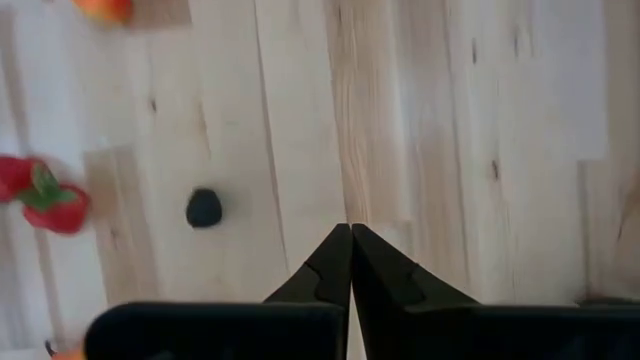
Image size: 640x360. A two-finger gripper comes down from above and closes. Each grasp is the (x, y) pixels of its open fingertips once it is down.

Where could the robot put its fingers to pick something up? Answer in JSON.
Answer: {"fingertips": [[194, 173], [223, 237]]}

